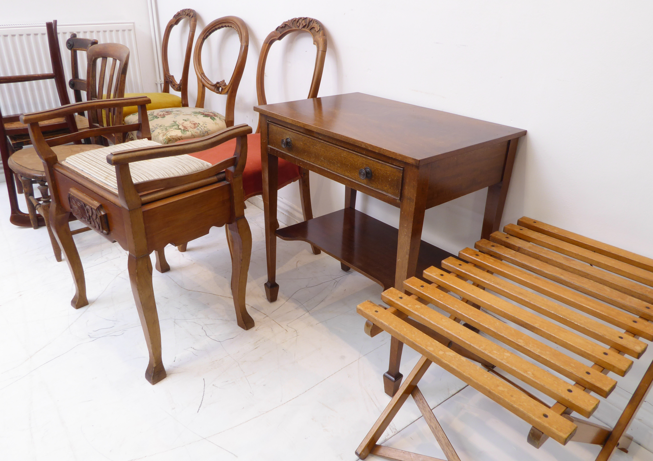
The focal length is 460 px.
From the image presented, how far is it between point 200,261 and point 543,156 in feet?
5.50

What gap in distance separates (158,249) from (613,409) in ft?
5.24

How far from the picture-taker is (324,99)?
6.25 feet

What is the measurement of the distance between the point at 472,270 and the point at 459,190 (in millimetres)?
289

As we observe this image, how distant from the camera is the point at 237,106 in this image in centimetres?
295

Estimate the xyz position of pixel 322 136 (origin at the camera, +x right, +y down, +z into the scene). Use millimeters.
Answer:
(-14, -311, 1514)

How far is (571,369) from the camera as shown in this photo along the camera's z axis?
95 centimetres

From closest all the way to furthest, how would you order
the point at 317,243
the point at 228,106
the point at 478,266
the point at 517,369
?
the point at 517,369 → the point at 478,266 → the point at 317,243 → the point at 228,106

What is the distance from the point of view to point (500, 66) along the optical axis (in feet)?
5.17

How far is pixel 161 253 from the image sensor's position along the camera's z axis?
223 centimetres

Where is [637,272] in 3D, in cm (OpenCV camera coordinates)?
(84, 11, 125)

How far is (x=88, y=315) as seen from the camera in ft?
6.44

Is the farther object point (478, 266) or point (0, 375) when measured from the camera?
point (0, 375)

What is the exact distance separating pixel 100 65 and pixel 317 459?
10.9 feet

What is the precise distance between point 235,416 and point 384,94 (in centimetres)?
141

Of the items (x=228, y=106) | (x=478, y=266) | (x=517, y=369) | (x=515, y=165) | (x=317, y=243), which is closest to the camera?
(x=517, y=369)

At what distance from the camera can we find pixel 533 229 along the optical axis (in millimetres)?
1501

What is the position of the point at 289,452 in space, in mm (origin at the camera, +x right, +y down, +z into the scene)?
(-111, 672, 1390)

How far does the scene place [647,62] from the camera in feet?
4.10

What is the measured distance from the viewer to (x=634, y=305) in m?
1.12

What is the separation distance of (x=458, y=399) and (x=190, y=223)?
111cm

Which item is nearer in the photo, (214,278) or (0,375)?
(0,375)
